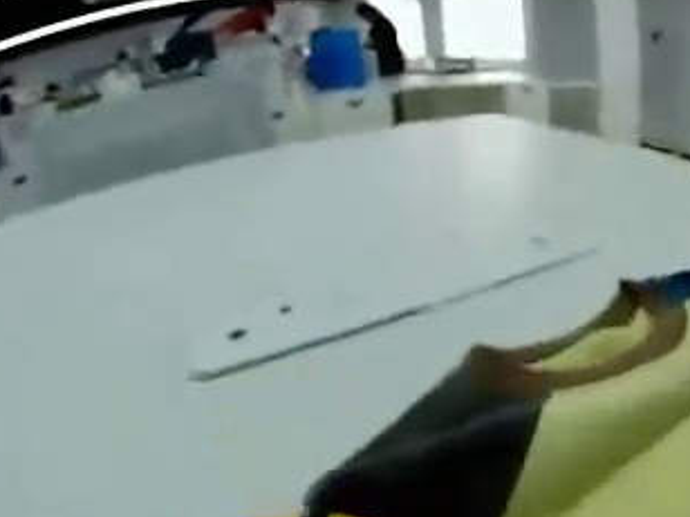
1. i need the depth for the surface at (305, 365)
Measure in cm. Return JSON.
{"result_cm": 22.5}
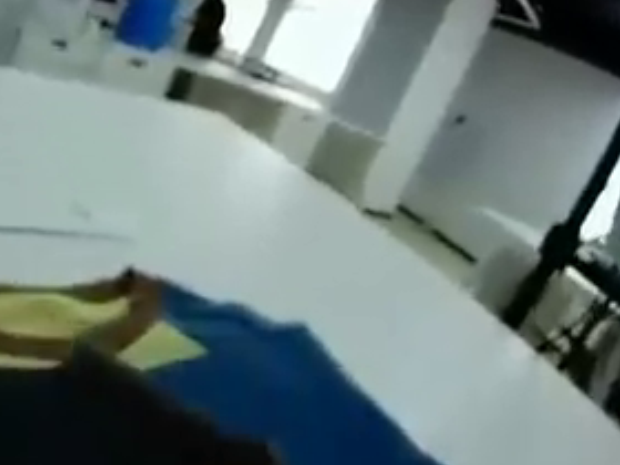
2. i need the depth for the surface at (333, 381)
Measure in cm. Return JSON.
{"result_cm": 26.1}
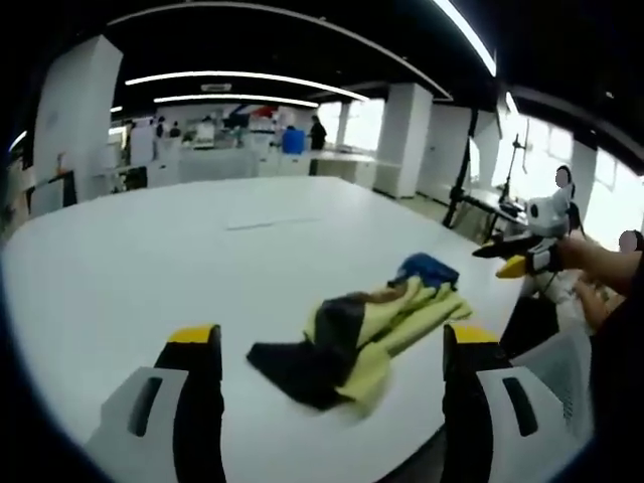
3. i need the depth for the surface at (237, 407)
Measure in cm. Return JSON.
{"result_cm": 15.5}
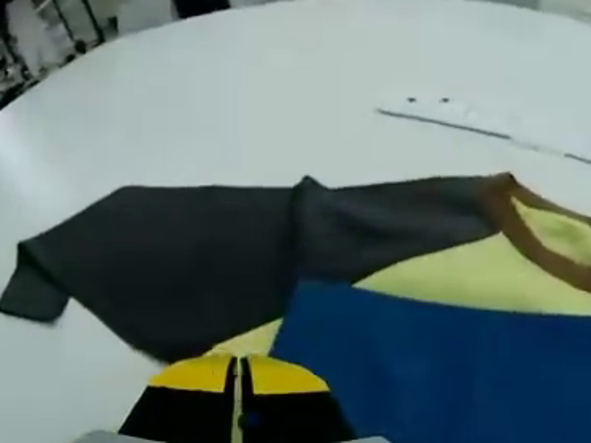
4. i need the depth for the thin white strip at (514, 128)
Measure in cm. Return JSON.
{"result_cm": 24.0}
